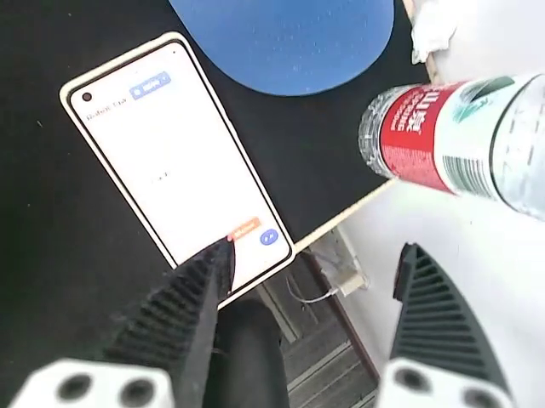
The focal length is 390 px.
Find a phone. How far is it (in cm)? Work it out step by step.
Location: (170, 144)
Endpoints: (116, 57), (241, 286)
Size in pixels = sqrt((241 - 116)^2 + (286 - 57)^2) = 261 px
True size ≈ 16.1 cm
Depth = focal length * true size / size in pixels = 390 * 16.1 / 261 = 24.1 cm
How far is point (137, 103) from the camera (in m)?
0.222
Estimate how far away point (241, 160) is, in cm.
25.0
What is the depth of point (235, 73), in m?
0.237
